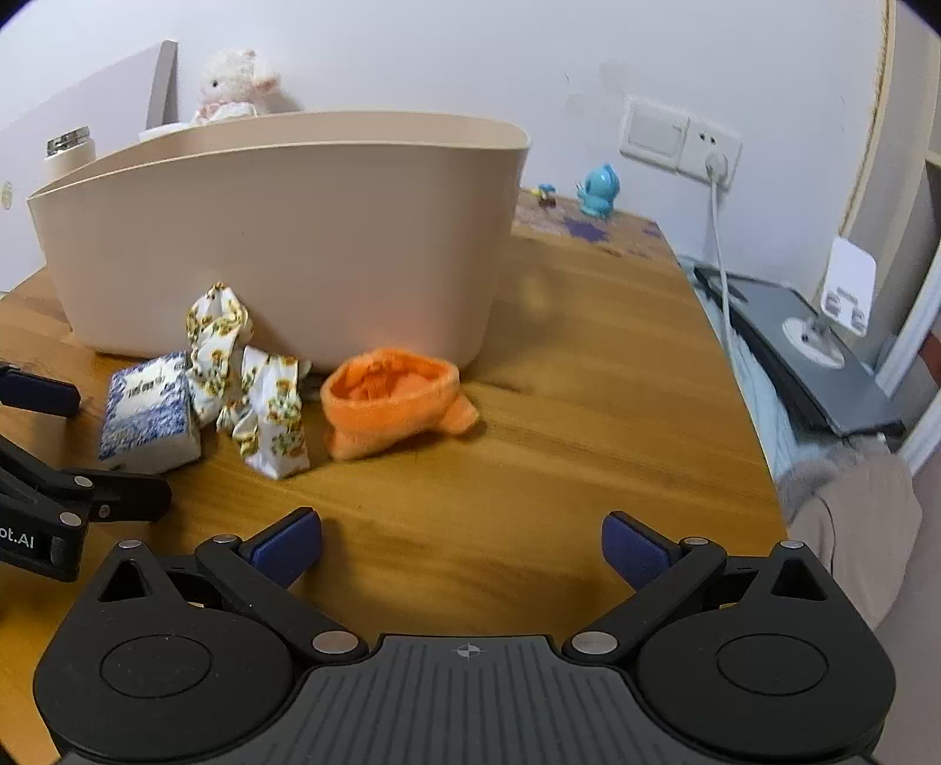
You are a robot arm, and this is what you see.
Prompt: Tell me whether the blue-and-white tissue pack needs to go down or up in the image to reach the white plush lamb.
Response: up

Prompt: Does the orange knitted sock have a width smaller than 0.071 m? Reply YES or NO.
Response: YES

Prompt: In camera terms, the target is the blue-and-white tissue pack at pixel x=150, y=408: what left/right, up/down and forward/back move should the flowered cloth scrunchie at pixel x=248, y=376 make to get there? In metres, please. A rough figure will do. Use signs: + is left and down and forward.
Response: (0.06, 0.01, 0.01)

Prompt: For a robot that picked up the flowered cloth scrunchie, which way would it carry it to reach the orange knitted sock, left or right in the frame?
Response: right

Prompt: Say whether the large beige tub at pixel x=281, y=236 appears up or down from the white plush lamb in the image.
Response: down

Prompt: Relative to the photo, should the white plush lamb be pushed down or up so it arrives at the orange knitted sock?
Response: down

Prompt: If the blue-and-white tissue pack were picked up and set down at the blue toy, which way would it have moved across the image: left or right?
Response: right

